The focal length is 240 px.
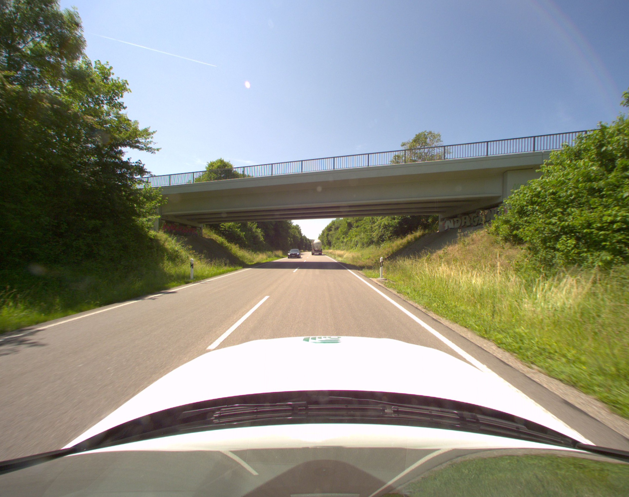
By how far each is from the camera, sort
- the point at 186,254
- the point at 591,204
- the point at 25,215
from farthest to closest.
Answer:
the point at 186,254 → the point at 25,215 → the point at 591,204

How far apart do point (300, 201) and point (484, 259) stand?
527 inches

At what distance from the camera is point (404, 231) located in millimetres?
28469

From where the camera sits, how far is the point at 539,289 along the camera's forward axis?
665cm

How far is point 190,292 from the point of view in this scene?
8.45 meters

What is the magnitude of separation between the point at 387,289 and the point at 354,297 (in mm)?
1977

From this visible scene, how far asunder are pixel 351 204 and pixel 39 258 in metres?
16.9

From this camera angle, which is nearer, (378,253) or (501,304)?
(501,304)

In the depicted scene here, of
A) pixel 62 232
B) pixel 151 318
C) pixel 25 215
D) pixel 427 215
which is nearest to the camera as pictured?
pixel 151 318

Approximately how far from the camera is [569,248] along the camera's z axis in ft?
24.7

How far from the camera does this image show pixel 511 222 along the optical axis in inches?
406

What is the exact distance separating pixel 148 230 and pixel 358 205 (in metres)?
16.0

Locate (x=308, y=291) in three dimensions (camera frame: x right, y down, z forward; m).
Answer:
(-0.38, 1.55, 8.42)

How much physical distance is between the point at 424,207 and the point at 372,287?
15461mm

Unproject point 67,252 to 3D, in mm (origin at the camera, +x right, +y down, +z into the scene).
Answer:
(-11902, 231, 11119)

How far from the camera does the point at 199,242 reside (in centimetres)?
2604

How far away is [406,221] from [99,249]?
1060 inches

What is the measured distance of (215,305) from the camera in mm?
6370

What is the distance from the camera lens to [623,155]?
23.0ft

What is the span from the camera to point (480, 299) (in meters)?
6.66

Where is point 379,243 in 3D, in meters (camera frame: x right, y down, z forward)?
(8.10, -0.49, 31.63)

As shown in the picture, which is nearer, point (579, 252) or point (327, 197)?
point (579, 252)

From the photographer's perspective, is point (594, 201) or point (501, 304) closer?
point (501, 304)
